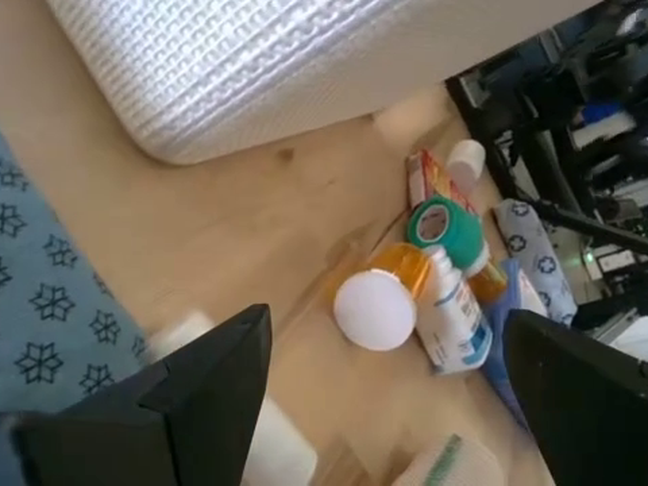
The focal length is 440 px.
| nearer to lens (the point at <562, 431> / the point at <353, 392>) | point at <562, 431> |
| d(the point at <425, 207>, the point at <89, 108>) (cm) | 20 |
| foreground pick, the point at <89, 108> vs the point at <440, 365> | point at <89, 108> |
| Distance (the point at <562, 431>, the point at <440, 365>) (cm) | 18 |
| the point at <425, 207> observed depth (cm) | 29 |
